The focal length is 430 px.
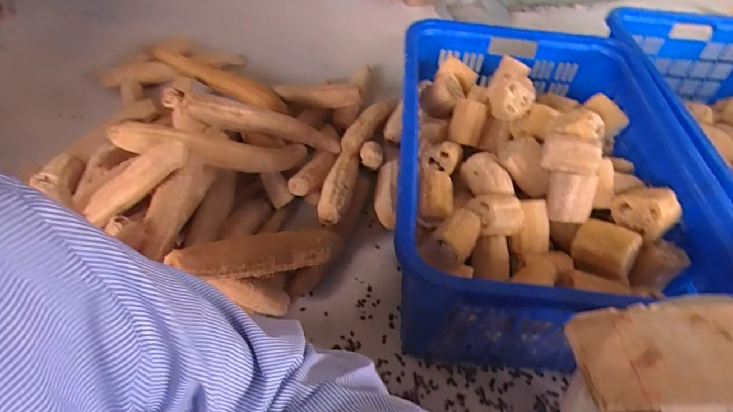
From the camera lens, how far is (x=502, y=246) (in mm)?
779

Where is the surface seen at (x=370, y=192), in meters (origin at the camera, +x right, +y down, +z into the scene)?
(0.012, -0.037, 1.201)

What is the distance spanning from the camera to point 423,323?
0.777 meters

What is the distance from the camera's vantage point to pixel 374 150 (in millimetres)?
1140

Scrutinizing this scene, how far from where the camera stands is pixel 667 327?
44.2 centimetres

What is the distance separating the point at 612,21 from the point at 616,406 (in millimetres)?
1131

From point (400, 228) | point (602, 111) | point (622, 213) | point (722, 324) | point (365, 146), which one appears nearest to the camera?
point (722, 324)

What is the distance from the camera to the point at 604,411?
382 mm

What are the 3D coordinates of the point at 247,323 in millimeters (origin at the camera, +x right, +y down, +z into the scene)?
(-91, 90, 328)

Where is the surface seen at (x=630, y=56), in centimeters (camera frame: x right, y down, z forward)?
(67.4, -38.3, 109.2)

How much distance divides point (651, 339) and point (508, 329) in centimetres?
34.6

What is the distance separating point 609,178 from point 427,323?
1.388ft

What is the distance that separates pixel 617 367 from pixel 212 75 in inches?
56.19

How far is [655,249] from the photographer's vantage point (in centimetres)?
77.2

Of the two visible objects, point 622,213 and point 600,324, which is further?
point 622,213

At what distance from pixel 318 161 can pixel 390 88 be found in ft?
1.979

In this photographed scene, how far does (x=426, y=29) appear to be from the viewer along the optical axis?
1114 millimetres

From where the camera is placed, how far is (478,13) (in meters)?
2.033

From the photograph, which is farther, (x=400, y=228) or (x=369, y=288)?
(x=369, y=288)

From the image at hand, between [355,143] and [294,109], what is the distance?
30.2 cm

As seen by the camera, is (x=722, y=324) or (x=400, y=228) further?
(x=400, y=228)

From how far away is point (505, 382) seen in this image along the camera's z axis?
91.5 centimetres

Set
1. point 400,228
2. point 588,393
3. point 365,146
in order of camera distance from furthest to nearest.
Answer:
1. point 365,146
2. point 400,228
3. point 588,393
